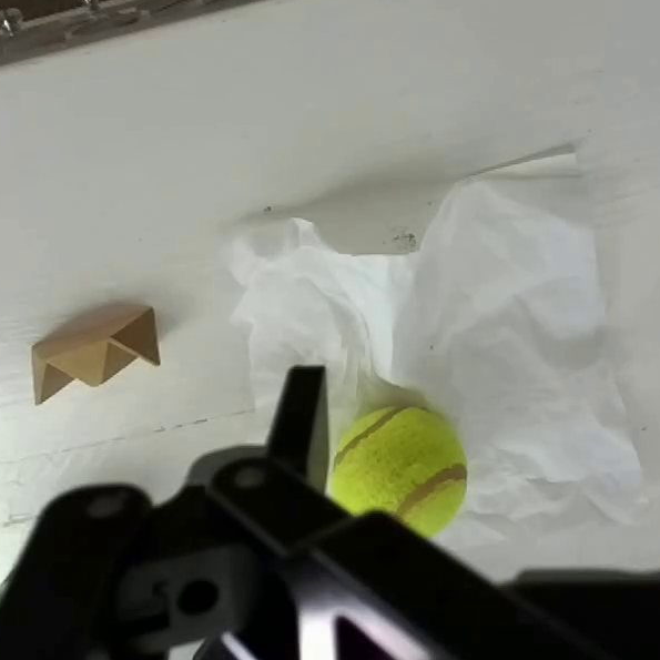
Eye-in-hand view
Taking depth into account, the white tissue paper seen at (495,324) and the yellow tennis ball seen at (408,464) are 3.0 in apart.
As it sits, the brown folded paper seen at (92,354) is 0.9 in tall.
